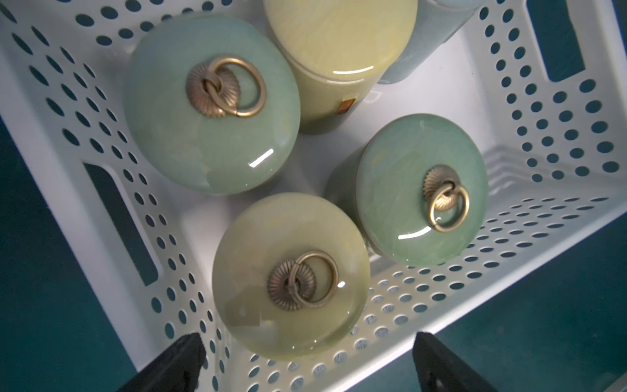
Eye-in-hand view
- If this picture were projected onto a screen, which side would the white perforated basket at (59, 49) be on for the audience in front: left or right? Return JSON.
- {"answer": "left"}
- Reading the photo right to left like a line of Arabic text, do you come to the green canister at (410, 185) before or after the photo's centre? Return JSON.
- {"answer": "before"}
